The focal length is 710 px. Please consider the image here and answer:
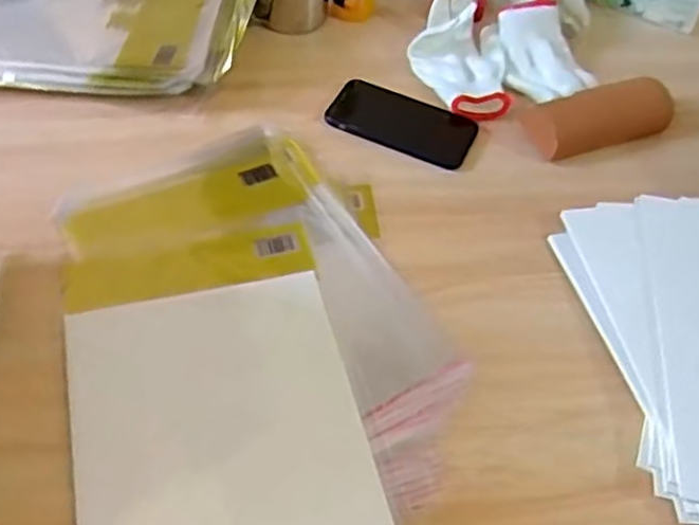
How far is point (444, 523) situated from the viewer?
494mm

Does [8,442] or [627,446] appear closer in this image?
[8,442]

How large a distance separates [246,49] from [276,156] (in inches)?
6.83

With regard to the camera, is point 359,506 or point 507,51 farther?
point 507,51

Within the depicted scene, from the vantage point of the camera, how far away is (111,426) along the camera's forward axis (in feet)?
1.633

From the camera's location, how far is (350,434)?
1.701ft

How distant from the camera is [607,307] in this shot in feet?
1.996

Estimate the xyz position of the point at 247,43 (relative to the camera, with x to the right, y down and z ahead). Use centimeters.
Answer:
(-11.5, -24.6, 79.1)

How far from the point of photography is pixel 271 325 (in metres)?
0.546

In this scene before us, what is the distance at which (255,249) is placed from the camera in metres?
0.625

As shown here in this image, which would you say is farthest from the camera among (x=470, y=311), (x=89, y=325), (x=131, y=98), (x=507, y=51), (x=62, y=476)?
(x=507, y=51)

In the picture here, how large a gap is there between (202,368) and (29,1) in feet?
1.628

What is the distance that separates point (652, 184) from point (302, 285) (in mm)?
361

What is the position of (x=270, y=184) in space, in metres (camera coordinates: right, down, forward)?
(-0.075, -0.073, 0.664)

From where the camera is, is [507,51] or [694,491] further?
[507,51]

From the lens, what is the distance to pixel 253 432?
0.510m

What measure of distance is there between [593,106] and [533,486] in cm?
39.3

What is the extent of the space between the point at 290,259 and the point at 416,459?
0.204 meters

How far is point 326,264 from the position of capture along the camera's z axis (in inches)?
24.35

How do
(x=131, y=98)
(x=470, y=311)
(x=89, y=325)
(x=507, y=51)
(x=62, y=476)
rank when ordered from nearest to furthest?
(x=62, y=476) → (x=89, y=325) → (x=470, y=311) → (x=131, y=98) → (x=507, y=51)

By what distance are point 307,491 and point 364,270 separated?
203 mm

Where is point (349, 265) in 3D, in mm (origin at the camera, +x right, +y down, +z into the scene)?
(0, 2, 622)

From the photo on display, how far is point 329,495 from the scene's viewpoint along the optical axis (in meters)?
0.500
